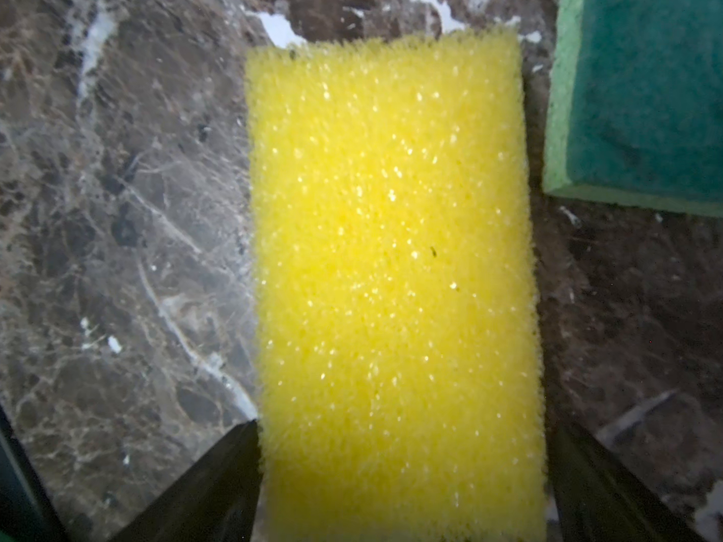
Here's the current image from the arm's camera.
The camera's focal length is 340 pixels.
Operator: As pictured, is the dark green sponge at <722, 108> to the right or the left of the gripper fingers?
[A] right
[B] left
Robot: A
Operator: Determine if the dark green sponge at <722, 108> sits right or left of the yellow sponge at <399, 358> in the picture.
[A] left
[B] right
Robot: B
